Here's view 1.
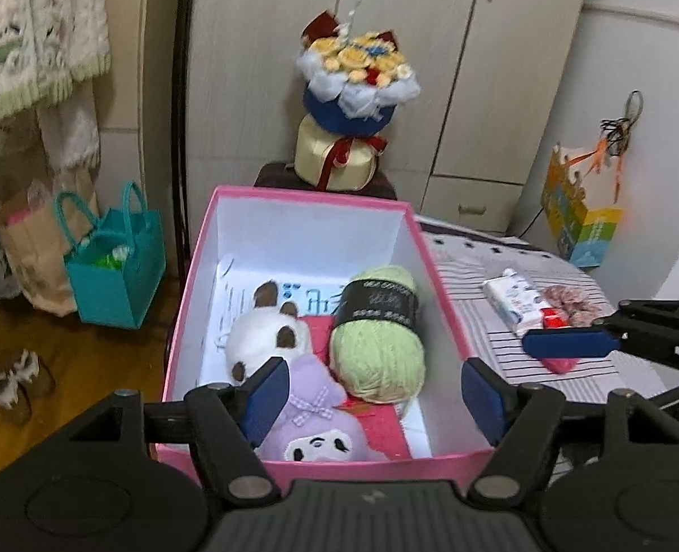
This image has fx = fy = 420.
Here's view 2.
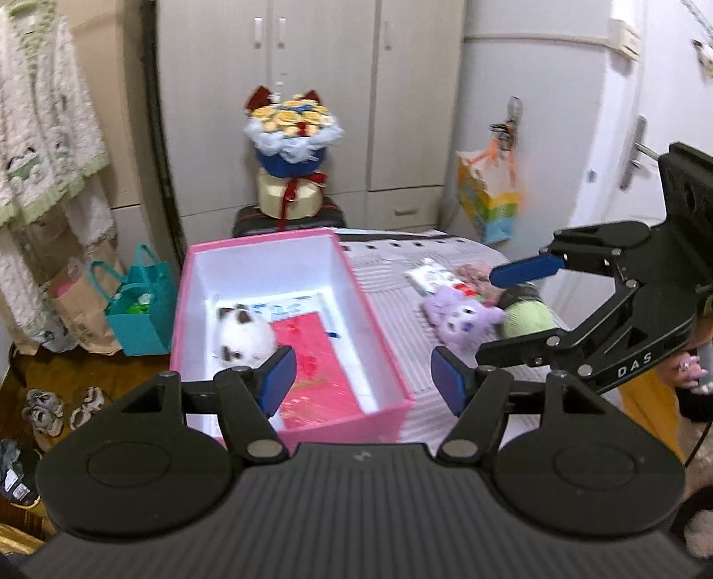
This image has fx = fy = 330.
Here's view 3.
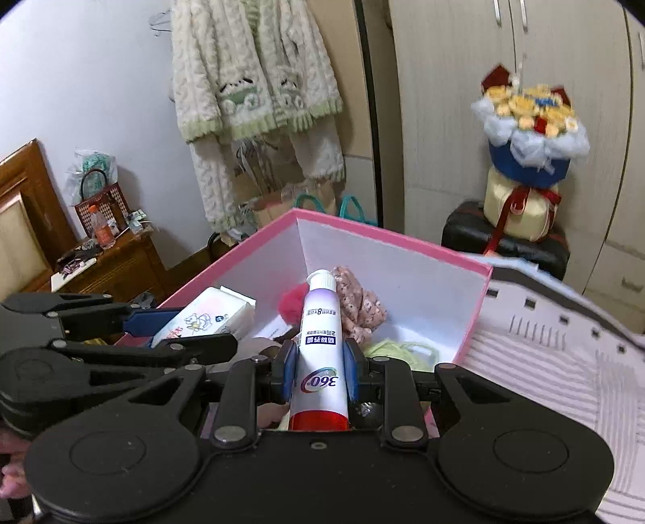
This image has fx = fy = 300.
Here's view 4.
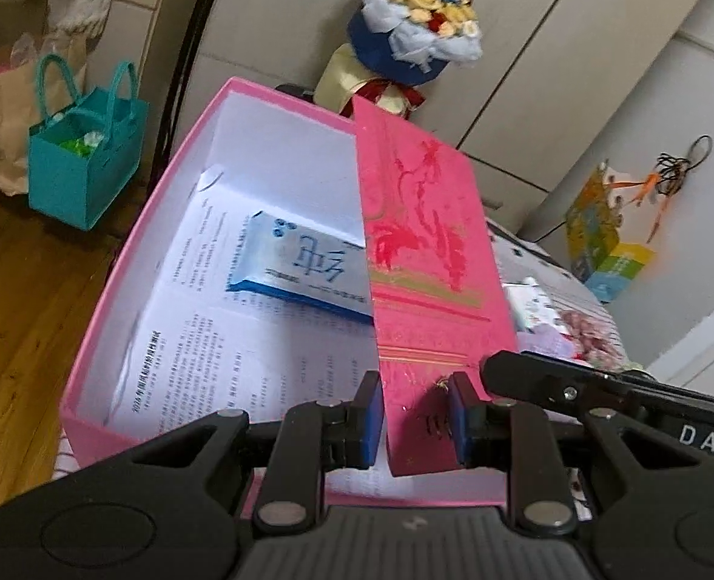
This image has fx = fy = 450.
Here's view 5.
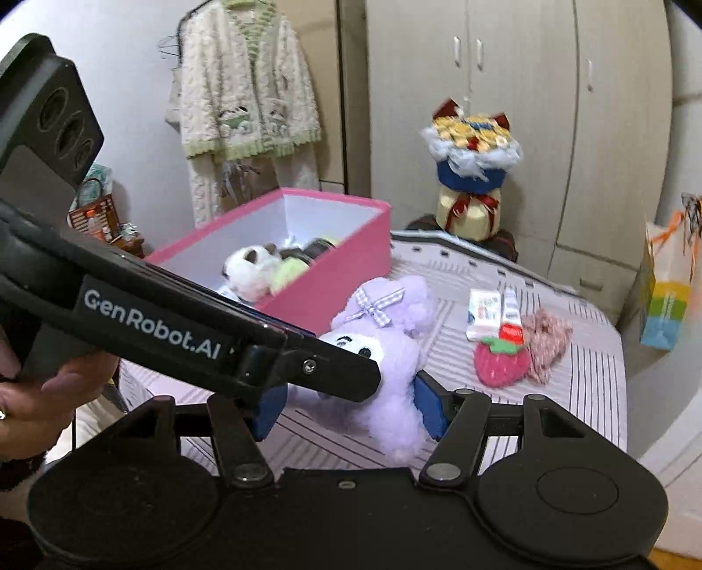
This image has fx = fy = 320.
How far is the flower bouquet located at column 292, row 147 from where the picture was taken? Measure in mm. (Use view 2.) It's roughly 786 mm from the lens.
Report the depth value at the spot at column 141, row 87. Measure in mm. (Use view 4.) Roughly 1080 mm from the viewpoint.
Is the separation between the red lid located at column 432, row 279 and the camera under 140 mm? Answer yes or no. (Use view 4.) no
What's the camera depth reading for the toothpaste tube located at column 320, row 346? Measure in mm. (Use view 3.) Its depth is about 134 mm.
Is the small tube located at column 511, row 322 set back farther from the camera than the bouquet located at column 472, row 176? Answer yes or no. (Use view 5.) no
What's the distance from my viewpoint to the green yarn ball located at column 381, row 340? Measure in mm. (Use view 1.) It's roughly 337 mm from the lens.
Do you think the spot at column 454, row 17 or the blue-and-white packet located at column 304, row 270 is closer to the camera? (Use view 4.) That's the blue-and-white packet located at column 304, row 270.
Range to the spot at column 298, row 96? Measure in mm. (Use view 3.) Depth: 892 mm.
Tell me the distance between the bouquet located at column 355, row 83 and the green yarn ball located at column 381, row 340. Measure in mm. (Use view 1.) Best guess: 606 mm.
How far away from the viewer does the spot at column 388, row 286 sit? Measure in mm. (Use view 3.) About 285 mm.
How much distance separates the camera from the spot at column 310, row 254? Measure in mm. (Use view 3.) That's 341 mm.
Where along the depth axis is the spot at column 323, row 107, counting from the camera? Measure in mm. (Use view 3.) That's 909 mm.
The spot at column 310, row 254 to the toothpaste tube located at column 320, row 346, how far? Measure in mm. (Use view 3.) Somewhere around 215 mm.
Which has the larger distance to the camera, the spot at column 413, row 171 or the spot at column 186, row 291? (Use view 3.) Farther: the spot at column 413, row 171
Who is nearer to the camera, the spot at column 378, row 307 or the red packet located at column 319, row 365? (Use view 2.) Closer: the red packet located at column 319, row 365
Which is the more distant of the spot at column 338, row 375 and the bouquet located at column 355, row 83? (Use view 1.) The bouquet located at column 355, row 83 is further.
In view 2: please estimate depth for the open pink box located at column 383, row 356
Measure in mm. It's about 325 mm away.
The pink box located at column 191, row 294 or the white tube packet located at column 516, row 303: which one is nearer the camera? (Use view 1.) The pink box, it seems.
